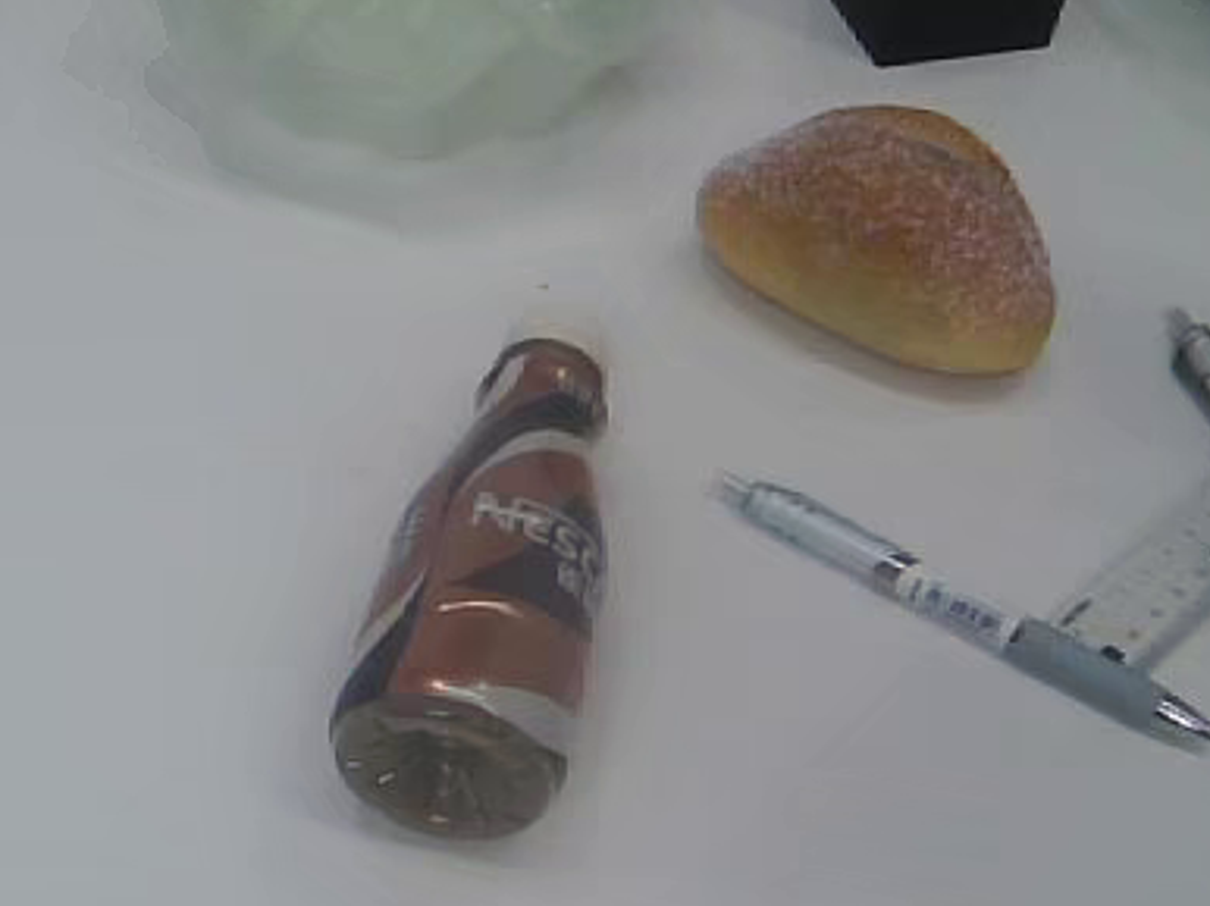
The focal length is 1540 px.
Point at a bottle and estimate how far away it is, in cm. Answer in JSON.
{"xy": [456, 710], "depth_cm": 35.2}
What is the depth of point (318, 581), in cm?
44.4
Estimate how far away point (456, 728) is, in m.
0.354
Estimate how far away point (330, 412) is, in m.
0.484
